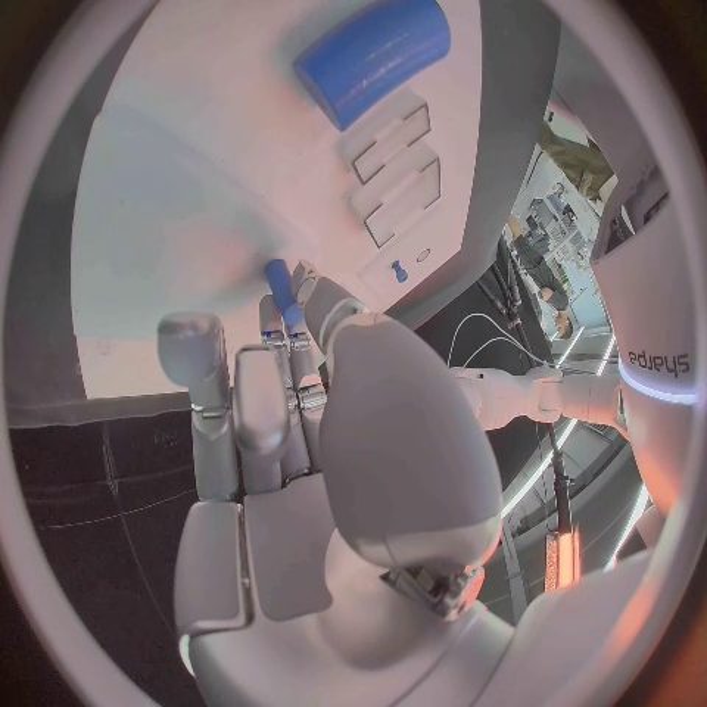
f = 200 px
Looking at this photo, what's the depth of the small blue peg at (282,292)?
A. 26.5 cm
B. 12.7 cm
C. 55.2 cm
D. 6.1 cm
B. 12.7 cm
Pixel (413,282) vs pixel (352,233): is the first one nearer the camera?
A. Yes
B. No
B. No
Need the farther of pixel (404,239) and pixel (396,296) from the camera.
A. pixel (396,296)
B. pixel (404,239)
A. pixel (396,296)
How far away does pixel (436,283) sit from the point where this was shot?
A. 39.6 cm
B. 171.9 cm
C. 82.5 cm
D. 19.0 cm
A. 39.6 cm
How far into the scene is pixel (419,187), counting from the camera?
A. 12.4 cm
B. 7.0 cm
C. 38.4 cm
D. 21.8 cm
A. 12.4 cm
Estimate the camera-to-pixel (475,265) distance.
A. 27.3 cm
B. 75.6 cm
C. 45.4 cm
C. 45.4 cm
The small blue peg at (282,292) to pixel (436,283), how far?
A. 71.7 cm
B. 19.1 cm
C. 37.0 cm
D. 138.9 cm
C. 37.0 cm
